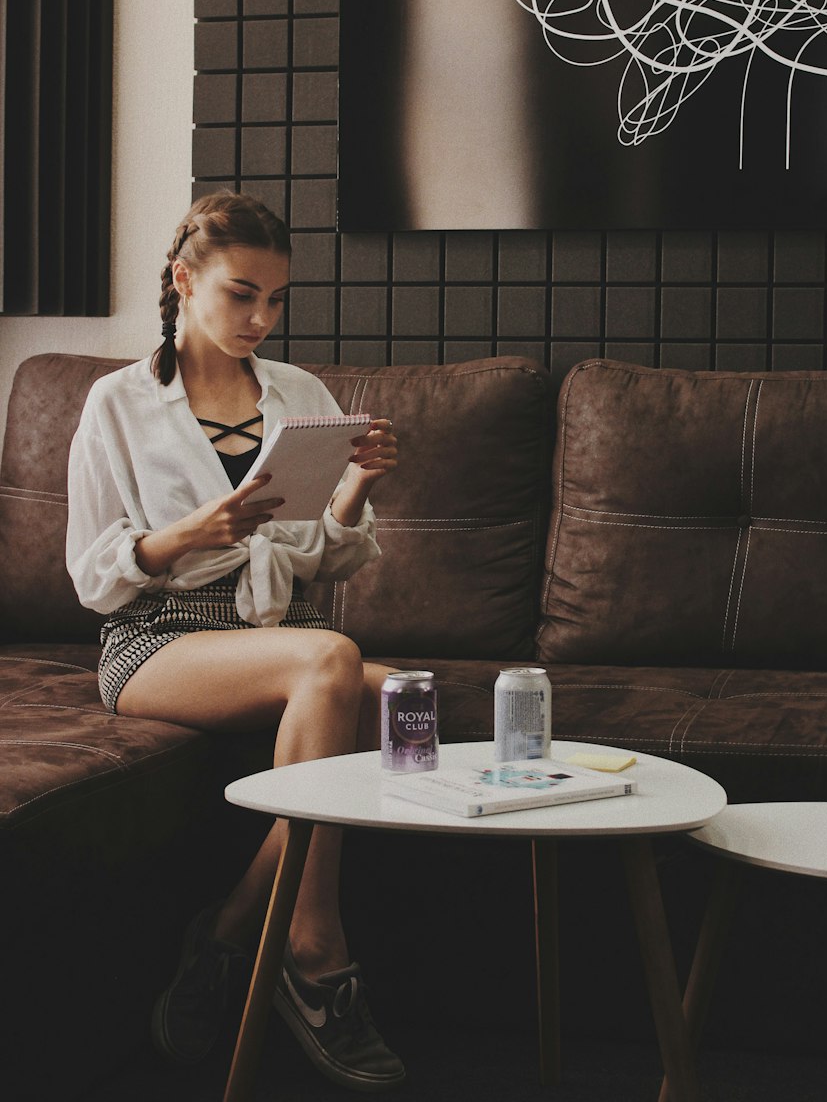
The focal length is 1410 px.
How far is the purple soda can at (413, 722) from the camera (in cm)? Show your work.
Opposite edges: (410, 671), (410, 774)
Real size ≈ 12.8 cm
Apparent size = 774 - 671 = 103 px
Depth = focal length · real size / apparent size = 1410 · 12.8 / 103 = 175.2 cm
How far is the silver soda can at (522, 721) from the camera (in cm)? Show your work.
Opposite edges: (522, 667), (522, 761)
Real size ≈ 12.0 cm
Apparent size = 761 - 667 = 94 px
Depth = focal length · real size / apparent size = 1410 · 12.0 / 94 = 180.0 cm
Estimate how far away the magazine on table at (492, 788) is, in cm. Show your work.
Opposite edges: (399, 798), (627, 777)
Real size ≈ 26.8 cm
Apparent size = √((627 - 399)² + (798 - 777)²) = 229 px
Depth = focal length · real size / apparent size = 1410 · 26.8 / 229 = 165.0 cm
